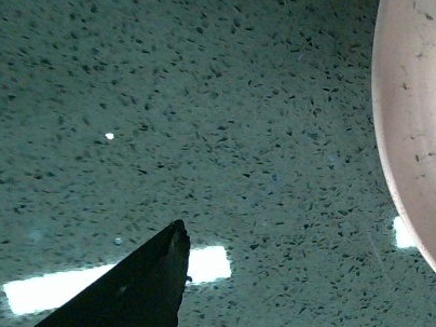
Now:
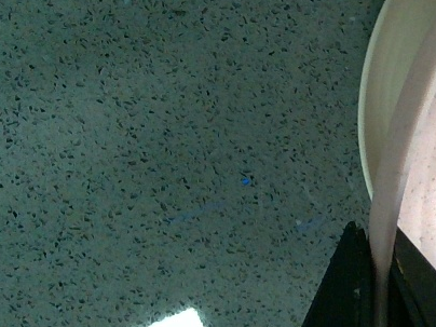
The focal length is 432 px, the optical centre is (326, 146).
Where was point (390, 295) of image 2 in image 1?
on the gripper
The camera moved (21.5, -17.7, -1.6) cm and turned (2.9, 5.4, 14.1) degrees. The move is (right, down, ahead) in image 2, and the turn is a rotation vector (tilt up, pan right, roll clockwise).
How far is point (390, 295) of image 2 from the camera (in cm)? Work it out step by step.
In image 1: it moves with the camera, so can't triangulate
Depth by eye ≈ 7.9 cm
